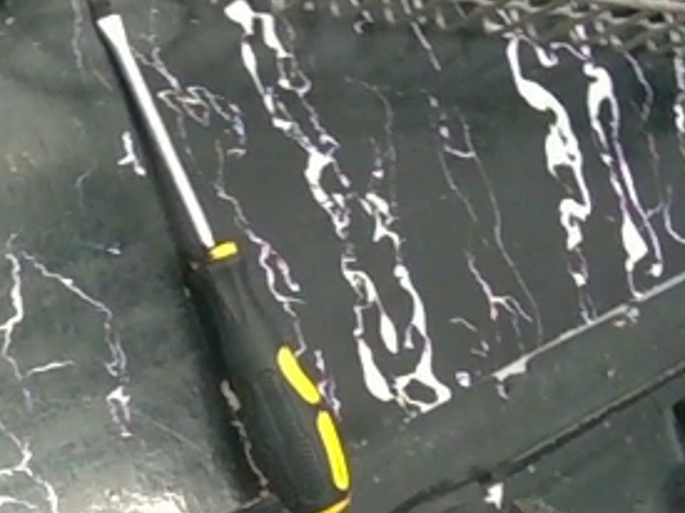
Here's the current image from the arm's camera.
Depth to the surface at 165,389, please. Answer: The camera is 37.0 centimeters from the surface at 165,389.
am i right that the surface at 193,58 is further from camera than the surface at 379,8
Reply YES or NO. Answer: NO
Figure out whether the surface at 676,202 or the surface at 16,26 is nearer the camera. Answer: The nearer one is the surface at 16,26.
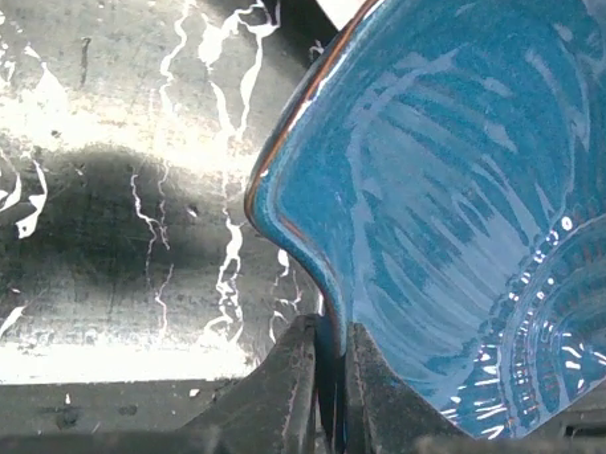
Depth to the surface at 605,191, please. Answer: The camera is 17.6 centimeters from the surface at 605,191.
am i right that the surface at 9,81 is further from camera than the surface at 564,89
Reply YES or NO. Answer: YES
Figure out whether the surface at 415,410 or the surface at 379,256 is nearer the camera. Answer: The nearer one is the surface at 415,410.
